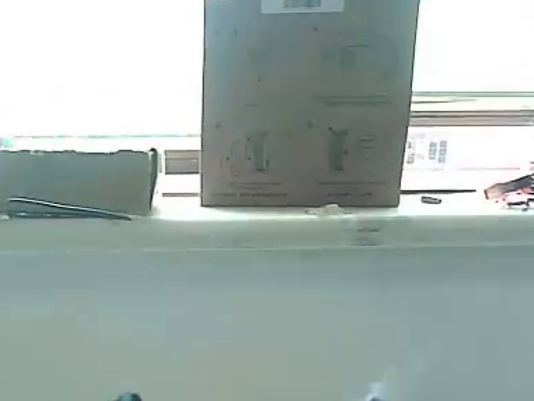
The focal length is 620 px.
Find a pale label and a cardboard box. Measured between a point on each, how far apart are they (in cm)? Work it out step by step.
Pale label: pixel (301, 4), depth ≈ 54.2 cm
Cardboard box: pixel (309, 95), depth ≈ 56.2 cm
Offset in the image plane ≈ 7.2 cm
Depth offset = 56.2 − 54.2 = 2.0 cm
Total distance = √(offset in the image plane² + depth offset²) = √(7.2² + 2.0²) = 7.5 cm
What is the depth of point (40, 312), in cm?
55.6
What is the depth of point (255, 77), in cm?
56.3
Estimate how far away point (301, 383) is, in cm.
59.0
